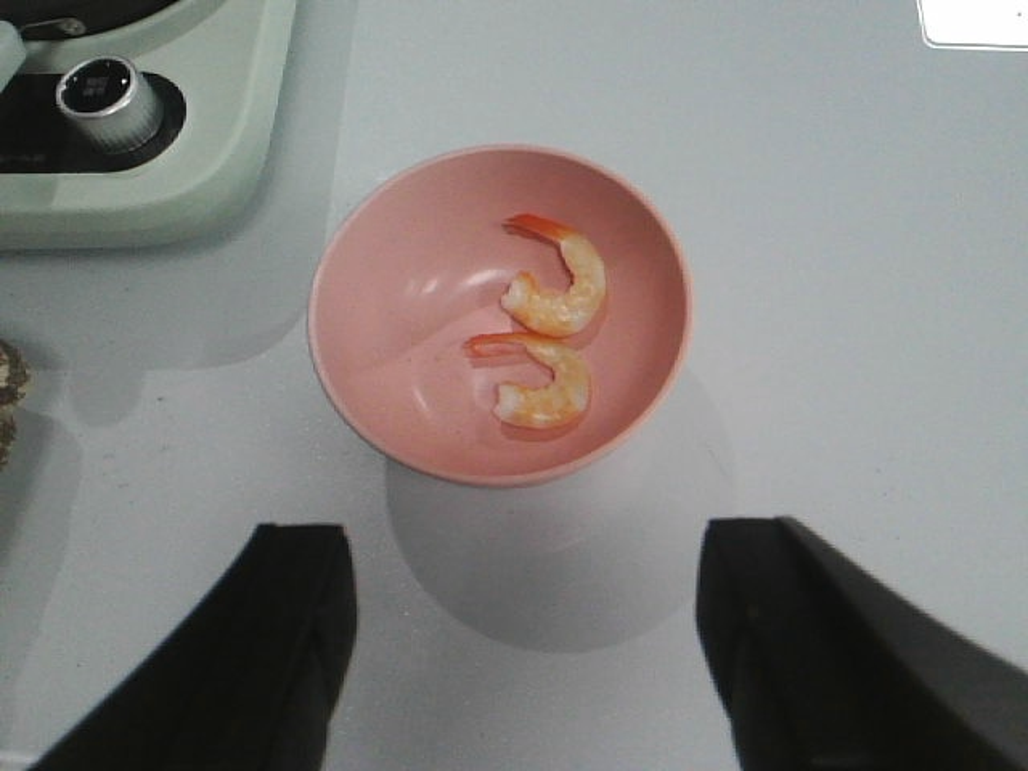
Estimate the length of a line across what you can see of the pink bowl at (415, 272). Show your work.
Physical span ~ 13.3 cm
Edges: (371, 442), (629, 185)
Span in the image = sqrt((629 - 371)**2 + (442 - 185)**2) = 364 px
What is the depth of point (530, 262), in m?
0.33
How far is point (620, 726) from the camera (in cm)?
27.2
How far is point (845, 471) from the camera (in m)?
0.30
